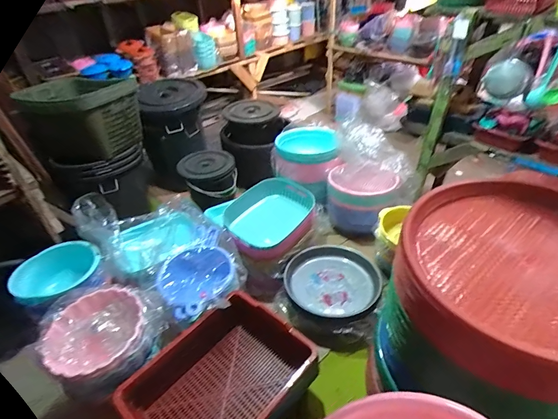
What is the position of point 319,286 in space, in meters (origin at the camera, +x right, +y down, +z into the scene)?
(0.128, 0.240, 1.070)

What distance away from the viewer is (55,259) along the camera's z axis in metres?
1.023

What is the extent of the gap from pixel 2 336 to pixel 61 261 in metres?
0.922

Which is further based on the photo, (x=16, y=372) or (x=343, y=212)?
(x=16, y=372)

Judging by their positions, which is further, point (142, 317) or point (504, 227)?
point (142, 317)

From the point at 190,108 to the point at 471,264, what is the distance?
1.756 m

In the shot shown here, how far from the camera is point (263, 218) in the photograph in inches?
48.61

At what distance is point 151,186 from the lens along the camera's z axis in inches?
88.67

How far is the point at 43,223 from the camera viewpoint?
1449 mm

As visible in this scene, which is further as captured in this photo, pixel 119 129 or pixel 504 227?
pixel 119 129

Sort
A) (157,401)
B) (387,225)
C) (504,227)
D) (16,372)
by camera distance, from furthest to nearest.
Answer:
(16,372) > (387,225) > (157,401) > (504,227)

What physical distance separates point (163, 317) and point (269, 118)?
4.971ft

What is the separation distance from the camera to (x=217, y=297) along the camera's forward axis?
90.7 centimetres

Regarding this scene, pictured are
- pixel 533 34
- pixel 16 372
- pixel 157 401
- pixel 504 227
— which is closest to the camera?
pixel 504 227

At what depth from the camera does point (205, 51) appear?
2.624m

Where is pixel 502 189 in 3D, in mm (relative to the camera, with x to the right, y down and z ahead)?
(460, -42, 707)

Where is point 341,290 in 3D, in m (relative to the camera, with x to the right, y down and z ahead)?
(0.191, 0.247, 1.052)

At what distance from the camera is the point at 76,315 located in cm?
89.1

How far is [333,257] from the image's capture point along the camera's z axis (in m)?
1.126

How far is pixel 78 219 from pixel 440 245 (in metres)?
0.981

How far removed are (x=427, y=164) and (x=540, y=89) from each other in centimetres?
59.4

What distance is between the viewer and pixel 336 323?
0.959 meters

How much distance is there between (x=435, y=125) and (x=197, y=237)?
4.260 feet
